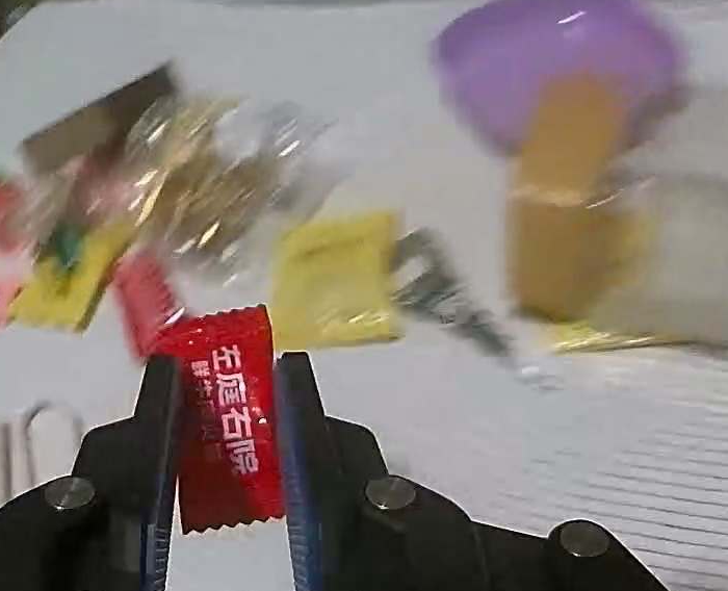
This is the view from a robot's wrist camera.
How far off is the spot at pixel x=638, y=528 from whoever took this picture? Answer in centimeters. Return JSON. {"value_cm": 19.9}
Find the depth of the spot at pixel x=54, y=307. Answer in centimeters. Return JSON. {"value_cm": 31.7}
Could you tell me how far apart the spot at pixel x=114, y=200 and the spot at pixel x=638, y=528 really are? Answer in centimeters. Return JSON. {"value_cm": 31.4}
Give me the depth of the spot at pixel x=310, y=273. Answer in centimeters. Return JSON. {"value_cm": 29.6}
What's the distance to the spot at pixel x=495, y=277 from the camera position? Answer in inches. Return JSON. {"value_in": 10.8}
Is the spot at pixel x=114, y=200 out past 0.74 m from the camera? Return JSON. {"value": false}
